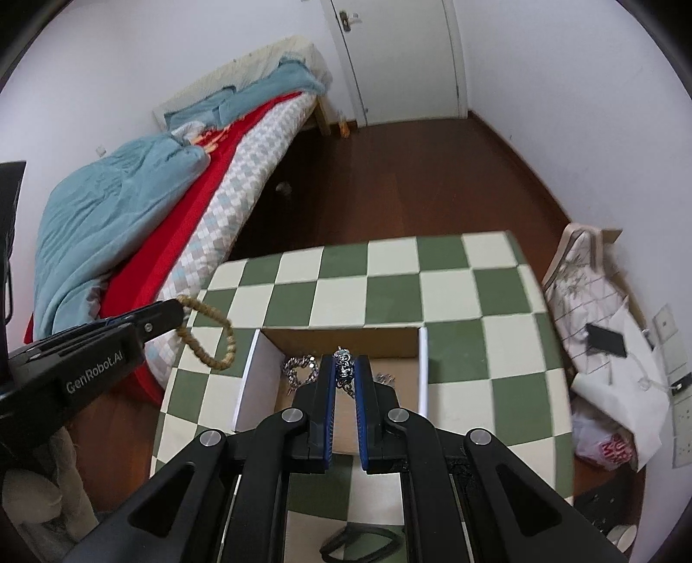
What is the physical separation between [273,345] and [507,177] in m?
1.430

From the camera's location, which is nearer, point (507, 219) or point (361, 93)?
point (507, 219)

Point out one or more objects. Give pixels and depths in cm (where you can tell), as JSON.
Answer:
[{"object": "cardboard box", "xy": [253, 381], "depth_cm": 26.3}, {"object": "silver chain", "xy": [343, 361]}, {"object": "counter", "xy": [389, 269], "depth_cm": 38.2}]

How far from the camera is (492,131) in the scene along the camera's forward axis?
1343 mm

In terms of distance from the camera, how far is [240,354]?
14.08 inches

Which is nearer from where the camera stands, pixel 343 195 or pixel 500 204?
pixel 500 204

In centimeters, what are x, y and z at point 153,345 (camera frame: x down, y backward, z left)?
(9.6, -39.8, 35.6)

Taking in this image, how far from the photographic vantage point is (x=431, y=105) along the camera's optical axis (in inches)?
65.08

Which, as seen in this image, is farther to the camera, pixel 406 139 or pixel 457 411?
pixel 406 139

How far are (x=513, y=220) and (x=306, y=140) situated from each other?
1719 millimetres

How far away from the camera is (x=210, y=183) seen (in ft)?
2.232

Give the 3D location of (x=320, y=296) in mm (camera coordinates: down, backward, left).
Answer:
(4, -382, 34)

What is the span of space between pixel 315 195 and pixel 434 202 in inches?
24.89

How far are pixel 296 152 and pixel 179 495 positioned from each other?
2.150m

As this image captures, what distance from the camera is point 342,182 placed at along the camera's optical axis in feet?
4.545

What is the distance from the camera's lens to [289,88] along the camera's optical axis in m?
1.312

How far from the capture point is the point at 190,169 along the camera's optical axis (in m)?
0.686

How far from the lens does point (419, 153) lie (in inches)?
55.94
